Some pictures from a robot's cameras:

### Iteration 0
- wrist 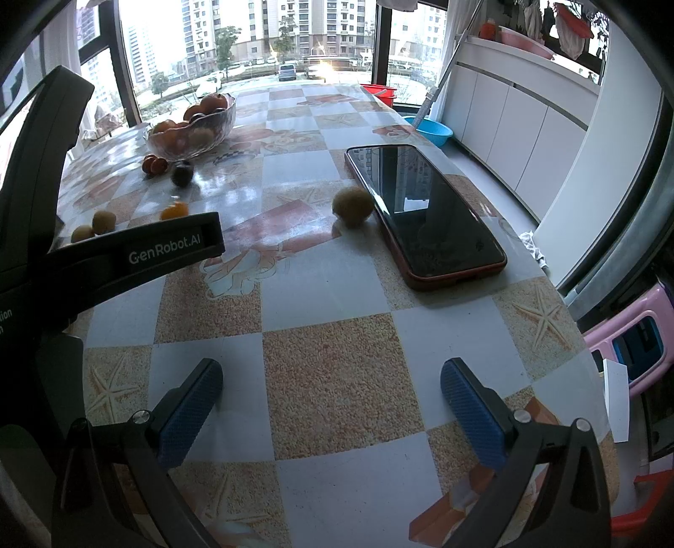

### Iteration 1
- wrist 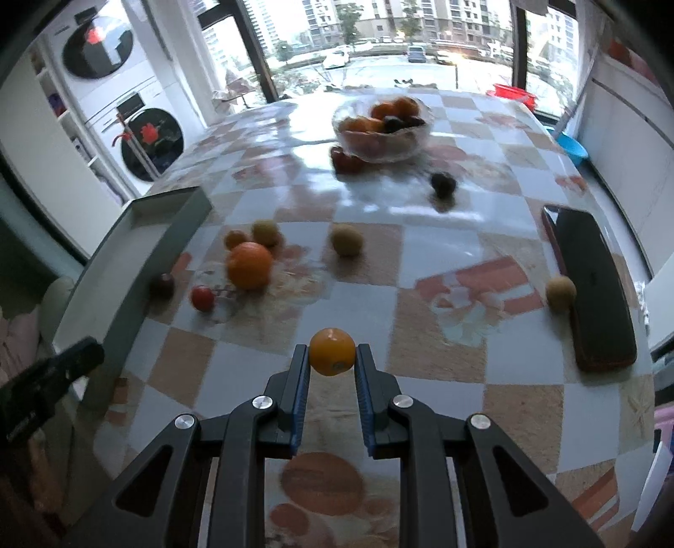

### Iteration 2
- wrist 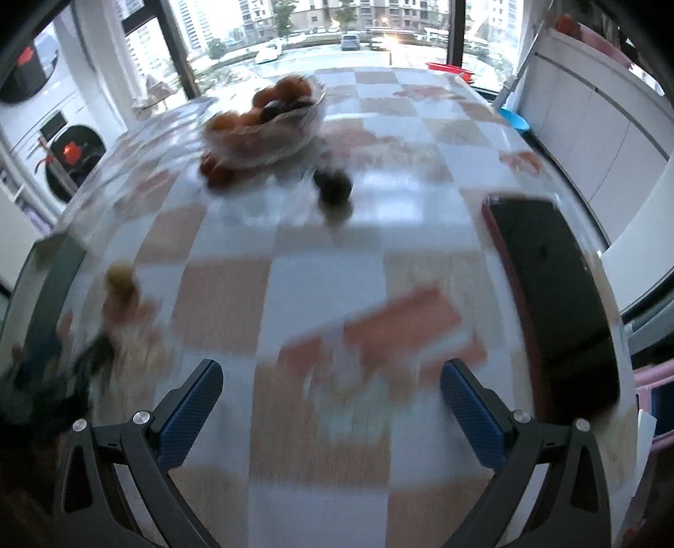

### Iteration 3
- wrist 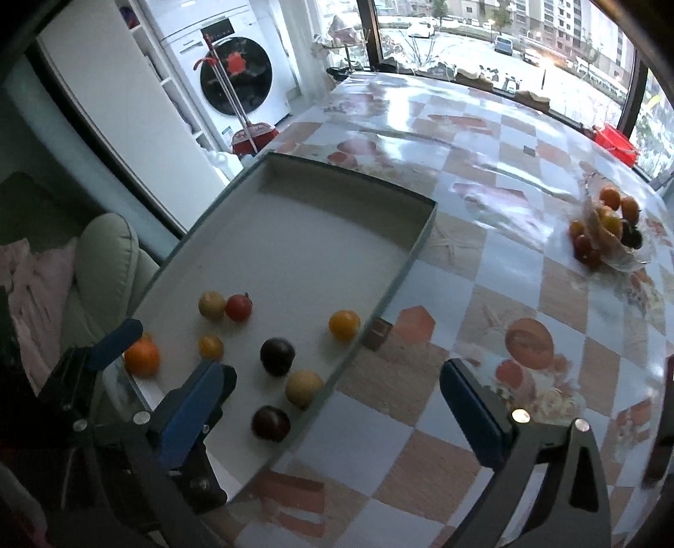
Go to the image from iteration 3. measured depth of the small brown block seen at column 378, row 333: 198 millimeters
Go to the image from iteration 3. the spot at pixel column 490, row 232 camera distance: 214 millimeters
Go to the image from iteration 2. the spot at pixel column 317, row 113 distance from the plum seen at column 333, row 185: 86 millimeters
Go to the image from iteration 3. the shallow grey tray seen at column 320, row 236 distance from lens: 246 millimeters
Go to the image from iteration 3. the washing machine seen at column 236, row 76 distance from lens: 949 millimeters
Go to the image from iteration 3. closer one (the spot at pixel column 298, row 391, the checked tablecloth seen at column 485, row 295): The spot at pixel column 298, row 391
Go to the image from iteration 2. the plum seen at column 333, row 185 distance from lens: 158 millimeters
